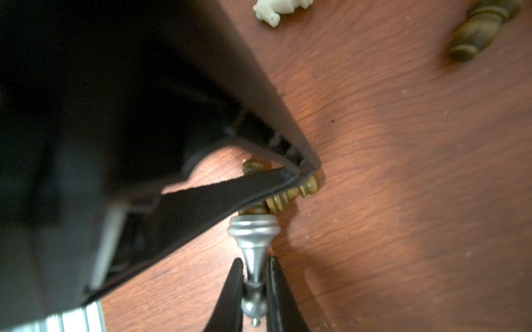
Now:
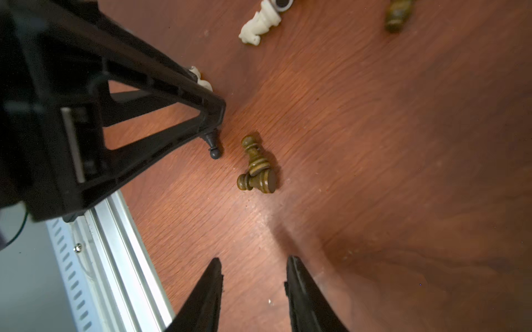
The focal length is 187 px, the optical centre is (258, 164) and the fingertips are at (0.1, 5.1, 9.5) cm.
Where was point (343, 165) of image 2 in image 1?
[344, 215]
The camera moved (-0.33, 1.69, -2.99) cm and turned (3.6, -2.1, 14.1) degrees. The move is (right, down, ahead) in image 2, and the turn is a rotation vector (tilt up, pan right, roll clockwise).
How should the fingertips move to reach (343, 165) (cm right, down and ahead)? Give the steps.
Same point in image 1: (344, 215)
Lens distortion: small
Without the rotation = (344, 215) rotated by (-3.6, 2.1, -14.1) degrees = (366, 204)
Shift in y = 204 - 165 = 39 px
Pixels from centre = 204 - 164 = 40 px
Depth = (focal length * move down - pixels from centre * move ahead) / shift = (187 * 1.69 - 40 * (-2.99)) / 39 = (316.03 - (-119.6)) / 39 = 435.63 / 39 = 11.2 cm
Right of the camera = (x - centre x) * depth / focal length = (343 - 258) * 11.2 / 187 = 5.1 cm
Down from the camera = (y - centre y) * depth / focal length = (165 - 164) * 11.2 / 187 = 0.1 cm
From the fingertips = (right, down, depth) - fingertips = (5.1, 0.1, 11.2) - (0.1, 5.1, 9.5) = (5.0, -5.0, 1.7) cm
Between the fingers? no
